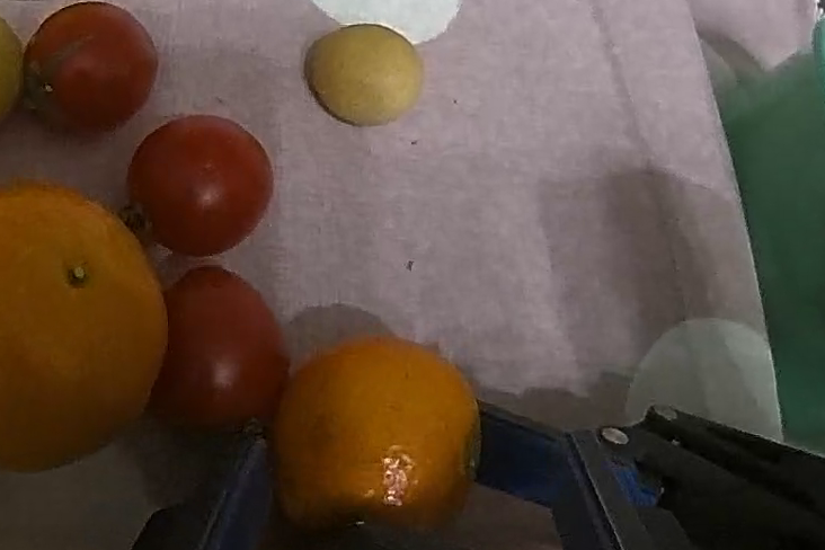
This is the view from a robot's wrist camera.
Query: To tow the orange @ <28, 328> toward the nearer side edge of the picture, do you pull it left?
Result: yes
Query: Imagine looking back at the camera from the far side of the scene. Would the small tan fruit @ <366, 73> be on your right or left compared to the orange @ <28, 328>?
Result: left
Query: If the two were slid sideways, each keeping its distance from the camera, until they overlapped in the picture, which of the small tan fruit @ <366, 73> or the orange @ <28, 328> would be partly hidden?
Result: the small tan fruit
